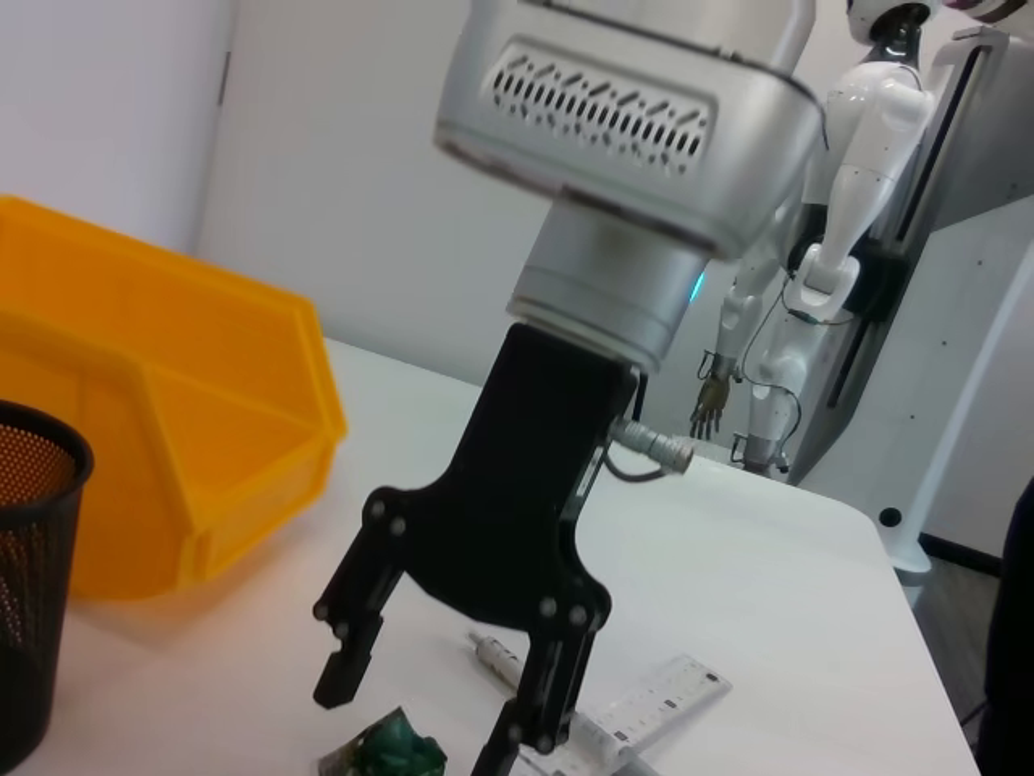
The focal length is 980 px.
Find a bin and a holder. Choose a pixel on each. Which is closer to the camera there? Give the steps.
Bin: pixel (163, 438), depth ≈ 38.0 cm
Holder: pixel (25, 566), depth ≈ 30.2 cm
Compare the depths: 30.2 < 38.0
Closer to the camera: holder
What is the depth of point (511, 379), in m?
0.292
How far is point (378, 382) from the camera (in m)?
0.780
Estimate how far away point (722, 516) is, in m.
0.704
